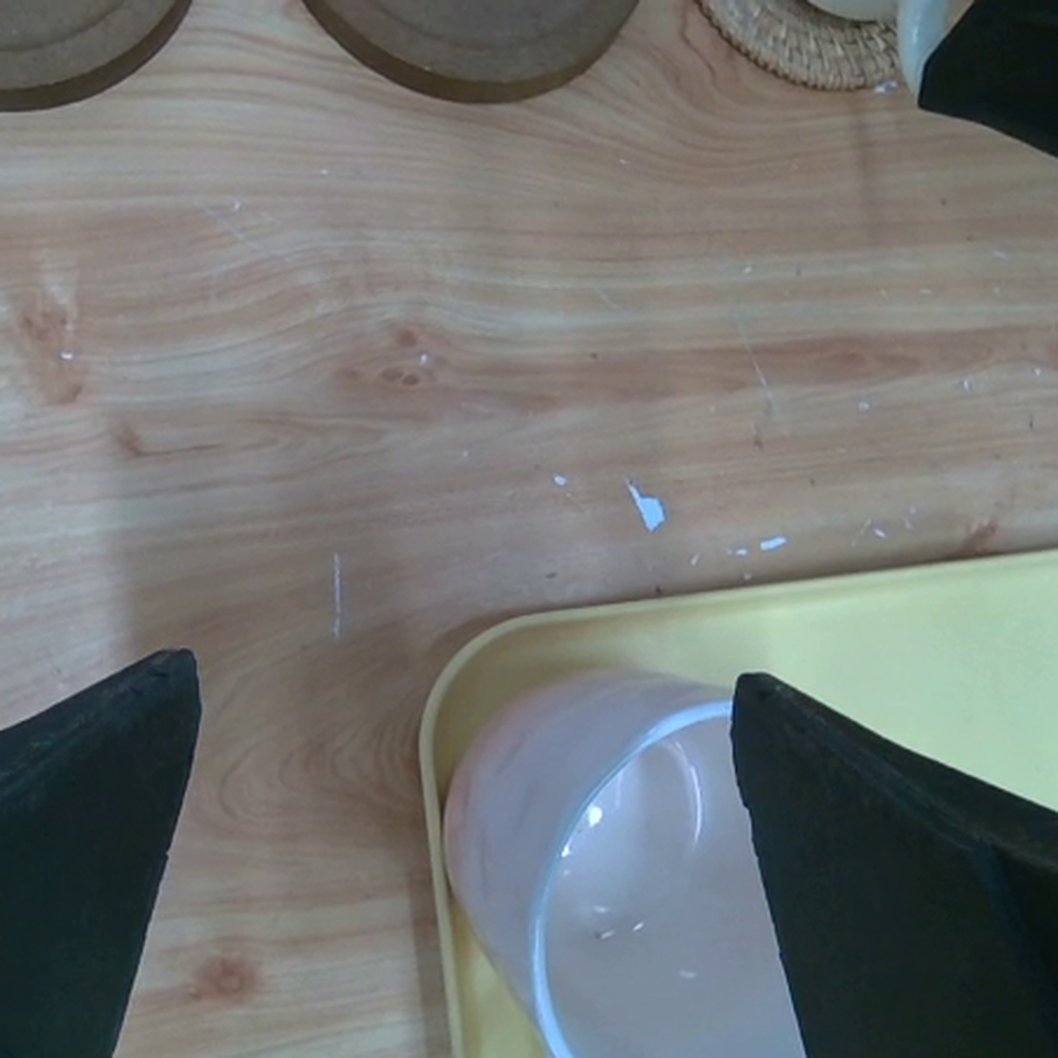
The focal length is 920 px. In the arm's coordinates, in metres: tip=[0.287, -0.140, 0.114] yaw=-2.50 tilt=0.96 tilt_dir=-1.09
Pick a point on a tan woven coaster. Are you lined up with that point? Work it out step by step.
Tan woven coaster: pixel (804, 45)
Spot straight below the gripper: (379, 663)
Gap right in the image ≈ 0.121 m
Gap up in the image ≈ 0.189 m
Image right, in the arm's axes = (cos(yaw), sin(yaw)) = (cos(-2.50), sin(-2.50)) = (-0.801, -0.598)
Image up, in the arm's axes = (-sin(yaw), cos(yaw)) = (0.598, -0.801)
Move = gap right * image right + gap up * image up = 0.121 * (-0.801, -0.598) + 0.189 * (0.598, -0.801) = (0.016, -0.224) m
Goal = tip + move = (0.287, -0.140) + (0.016, -0.224) = (0.303, -0.364) m
Length of the move = sqrt(0.016^2 + (-0.224)^2) = 0.225 m
Lined up (within 0.02 m)? 0.225 >= 0.02, so no
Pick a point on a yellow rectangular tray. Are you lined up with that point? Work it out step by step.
Yellow rectangular tray: pixel (1042, 672)
Spot straight below the gripper: (379, 663)
Gap right in the image ≈ 0.219 m
Gap up in the image ≈ 0.000 m
Image right, in the arm's axes = (cos(yaw), sin(yaw)) = (cos(-2.50), sin(-2.50)) = (-0.801, -0.598)
Image up, in the arm's axes = (-sin(yaw), cos(yaw)) = (0.598, -0.801)
Move = gap right * image right + gap up * image up = 0.219 * (-0.801, -0.598) + 0.000 * (0.598, -0.801) = (-0.175, -0.131) m
Goal = tip + move = (0.287, -0.140) + (-0.175, -0.131) = (0.112, -0.271) m
Length of the move = sqrt((-0.175)^2 + (-0.131)^2) = 0.219 m
Lined up (within 0.02 m)? 0.219 >= 0.02, so no
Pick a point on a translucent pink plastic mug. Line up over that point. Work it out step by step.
Translucent pink plastic mug: pixel (600, 848)
Spot straight below the gripper: (379, 663)
Gap right in the image ≈ 0.062 m
Gap up in the image ≈ -0.050 m
Image right, in the arm's axes = (cos(yaw), sin(yaw)) = (cos(-2.50), sin(-2.50)) = (-0.801, -0.598)
Image up, in the arm's axes = (-sin(yaw), cos(yaw)) = (0.598, -0.801)
Move = gap right * image right + gap up * image up = 0.062 * (-0.801, -0.598) + (-0.050) * (0.598, -0.801) = (-0.080, 0.003) m
Goal = tip + move = (0.287, -0.140) + (-0.080, 0.003) = (0.207, -0.137) m
Length of the move = sqrt((-0.080)^2 + 0.003^2) = 0.080 m
Lined up before the move (within 0.02 m)? 0.080 >= 0.02, so no
